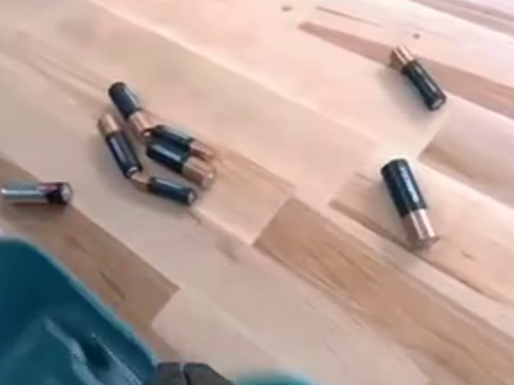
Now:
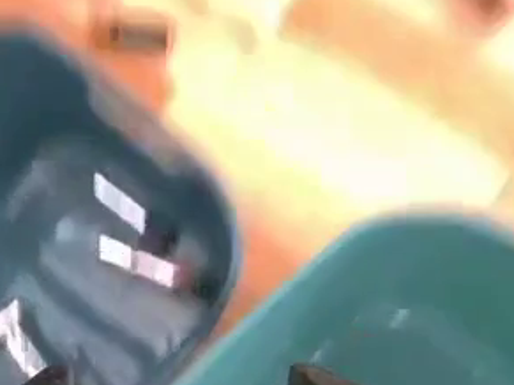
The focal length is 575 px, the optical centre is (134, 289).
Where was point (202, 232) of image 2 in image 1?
out of view
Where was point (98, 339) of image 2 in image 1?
out of view
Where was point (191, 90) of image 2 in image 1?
[188, 291]
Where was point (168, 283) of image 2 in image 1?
out of view
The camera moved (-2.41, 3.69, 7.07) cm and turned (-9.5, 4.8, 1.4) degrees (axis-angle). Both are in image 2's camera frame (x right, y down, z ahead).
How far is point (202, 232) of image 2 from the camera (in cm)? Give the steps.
In image 1: out of view, so can't triangulate
Estimated depth ≈ 25.1 cm
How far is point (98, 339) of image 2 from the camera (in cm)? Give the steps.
In image 1: out of view, so can't triangulate
Estimated depth ≈ 25.9 cm
